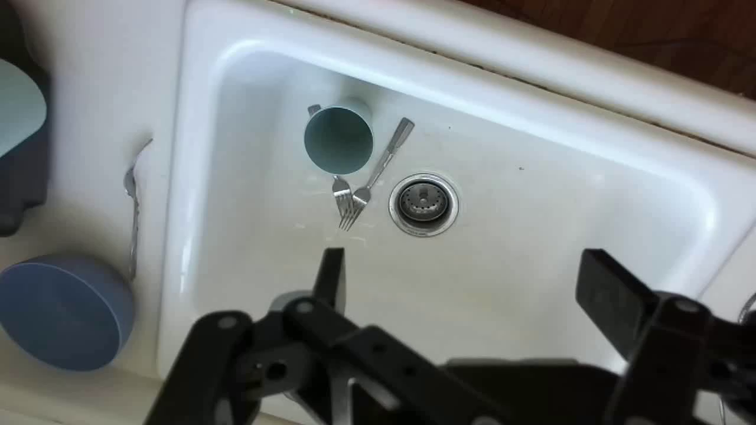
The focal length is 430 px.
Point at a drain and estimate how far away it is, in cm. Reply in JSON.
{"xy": [423, 204], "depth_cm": 55.1}
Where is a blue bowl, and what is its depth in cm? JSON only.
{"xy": [65, 313], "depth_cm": 61.7}
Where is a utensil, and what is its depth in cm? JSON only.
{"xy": [134, 207], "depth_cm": 54.6}
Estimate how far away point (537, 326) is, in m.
0.607
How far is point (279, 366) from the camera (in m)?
0.114
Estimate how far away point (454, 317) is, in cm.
61.6
